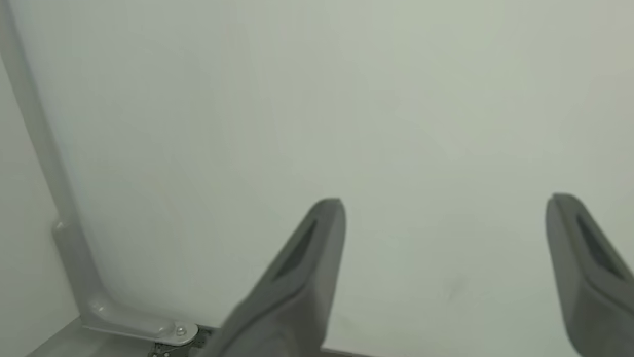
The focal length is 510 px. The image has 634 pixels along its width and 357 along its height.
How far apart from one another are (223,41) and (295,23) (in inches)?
3.94

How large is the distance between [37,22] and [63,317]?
440 mm

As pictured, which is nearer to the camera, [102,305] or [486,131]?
[486,131]

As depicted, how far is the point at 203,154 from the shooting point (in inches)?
28.37

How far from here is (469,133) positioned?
54.0 cm

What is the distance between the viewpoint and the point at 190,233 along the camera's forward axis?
0.796m

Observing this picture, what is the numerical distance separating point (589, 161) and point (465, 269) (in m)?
0.206

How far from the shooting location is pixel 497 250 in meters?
0.584

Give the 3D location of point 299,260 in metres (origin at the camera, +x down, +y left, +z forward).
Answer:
(0.015, 0.003, 0.094)

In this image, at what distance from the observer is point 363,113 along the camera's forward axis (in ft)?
1.931

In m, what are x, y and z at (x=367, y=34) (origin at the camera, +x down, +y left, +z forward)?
(-0.153, -0.054, 0.547)

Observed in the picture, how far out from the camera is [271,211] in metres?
0.712

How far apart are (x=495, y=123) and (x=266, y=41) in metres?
0.276

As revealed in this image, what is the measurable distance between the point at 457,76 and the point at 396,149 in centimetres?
11.5

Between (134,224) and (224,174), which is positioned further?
(134,224)

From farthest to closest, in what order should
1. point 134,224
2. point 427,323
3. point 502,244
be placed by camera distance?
point 134,224
point 427,323
point 502,244

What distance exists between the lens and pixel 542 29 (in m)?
0.462

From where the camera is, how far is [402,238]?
25.12 inches

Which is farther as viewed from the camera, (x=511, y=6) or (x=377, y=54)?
(x=377, y=54)

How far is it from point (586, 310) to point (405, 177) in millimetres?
527

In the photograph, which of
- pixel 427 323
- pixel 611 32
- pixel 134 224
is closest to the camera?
pixel 611 32

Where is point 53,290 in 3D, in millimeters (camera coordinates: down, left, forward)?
(171, 392, 849)

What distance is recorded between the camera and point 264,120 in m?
0.654
